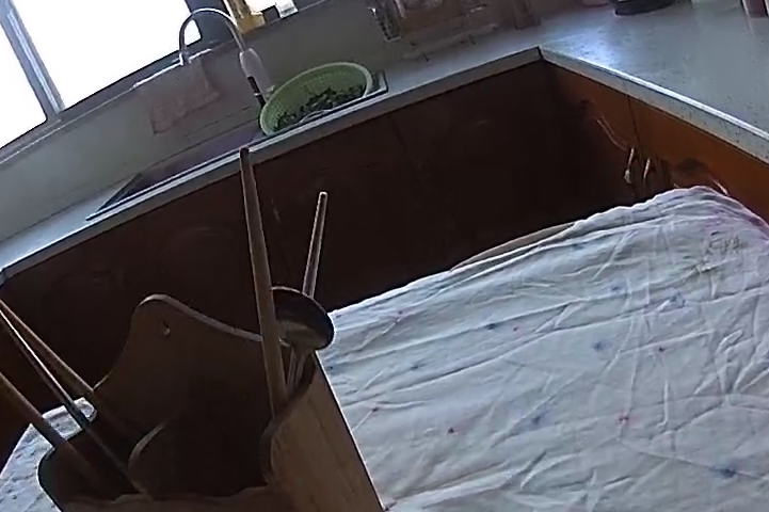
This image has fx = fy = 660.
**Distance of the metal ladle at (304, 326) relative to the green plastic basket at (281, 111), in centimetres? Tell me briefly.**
About 152.0 centimetres, straight-line.

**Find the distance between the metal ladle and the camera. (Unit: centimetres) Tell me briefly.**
27.1 centimetres or so.

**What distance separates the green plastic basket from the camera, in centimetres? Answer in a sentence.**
It's about 167.6 centimetres away.

